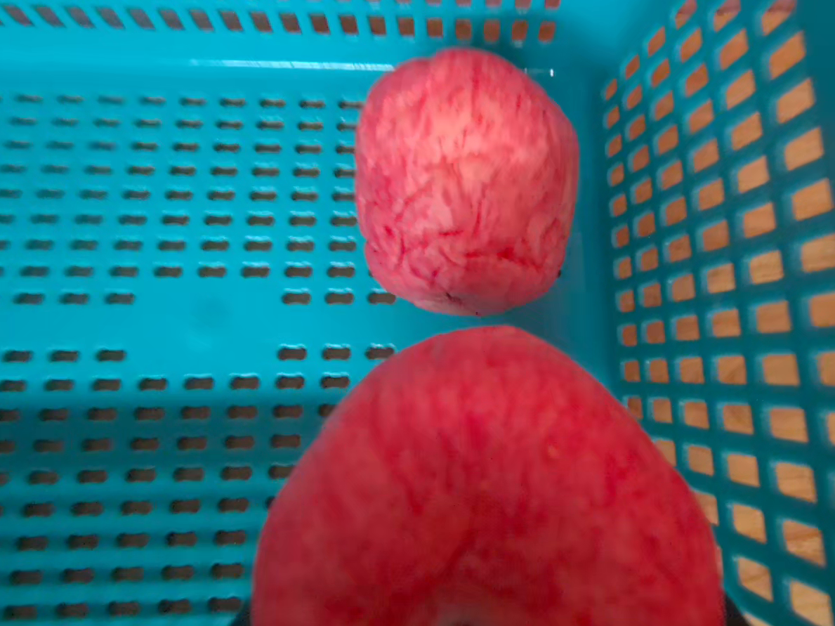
Tell me the distance from the viewpoint to the bare red-pink apple at (487, 540). No need to be exact.
Roughly 0.06 m from the viewpoint.

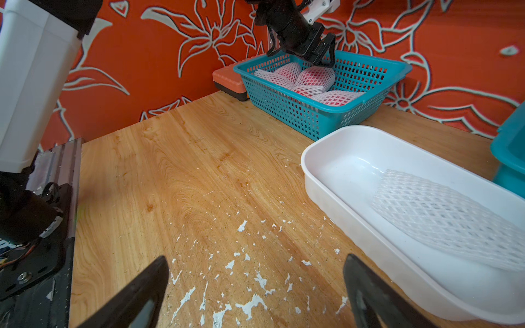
Tell me the distance from the viewpoint to the white tray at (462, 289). No need to be exact.
Roughly 0.21 m from the viewpoint.

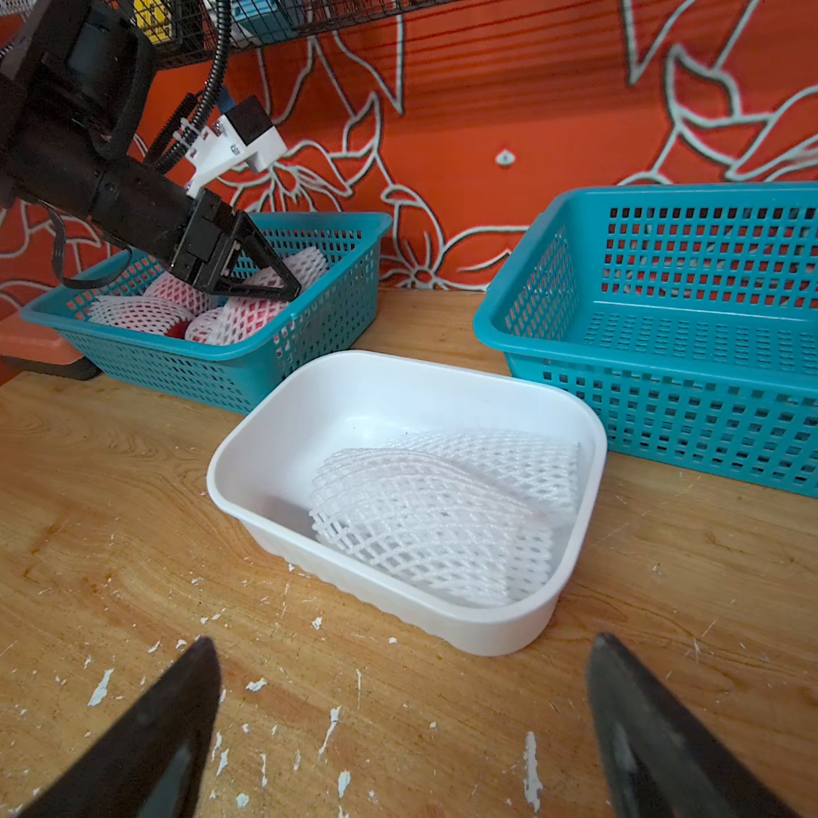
Tell me the distance from the viewpoint to the white tray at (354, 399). No need to be exact.
Roughly 0.42 m from the viewpoint.

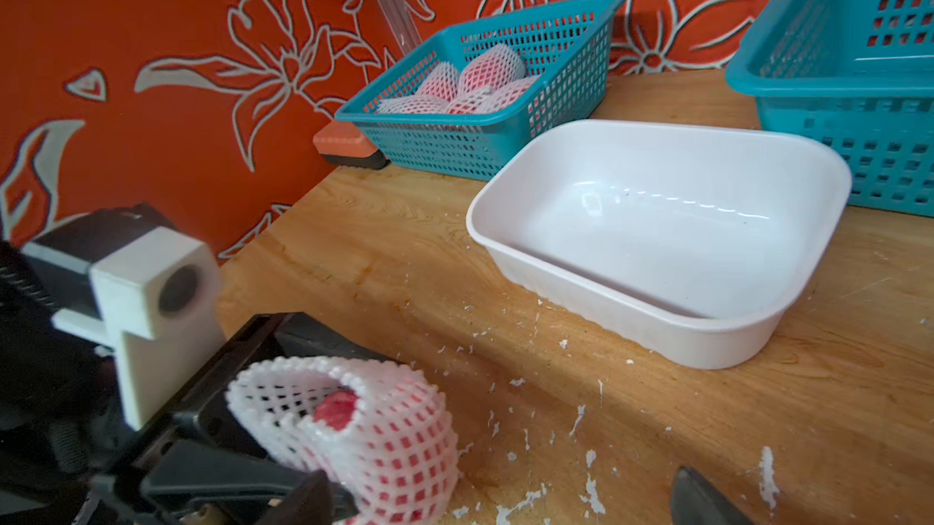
Tell me the distance from the viewpoint to the white tub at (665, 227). No need to be exact.
Roughly 0.33 m from the viewpoint.

